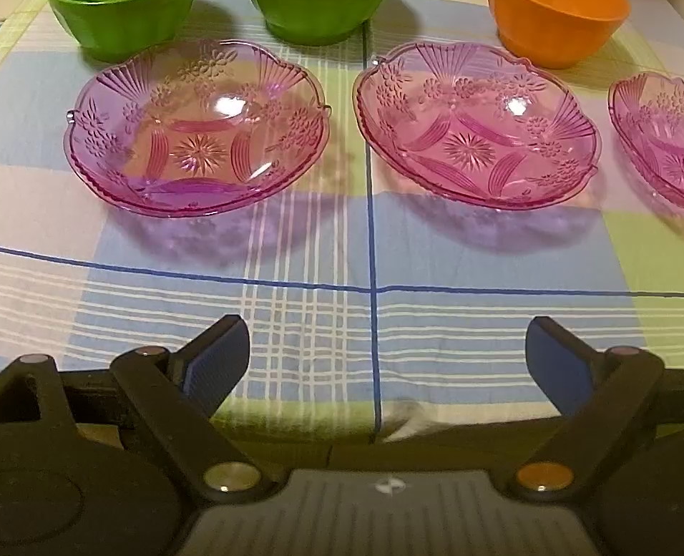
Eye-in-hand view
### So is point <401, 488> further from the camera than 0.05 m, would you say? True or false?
True.

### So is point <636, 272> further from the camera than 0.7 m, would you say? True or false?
False.

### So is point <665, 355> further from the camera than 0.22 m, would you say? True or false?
True.

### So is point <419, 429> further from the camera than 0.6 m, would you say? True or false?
False.

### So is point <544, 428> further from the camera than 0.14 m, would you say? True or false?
True.

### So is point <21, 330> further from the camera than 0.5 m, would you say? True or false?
False.

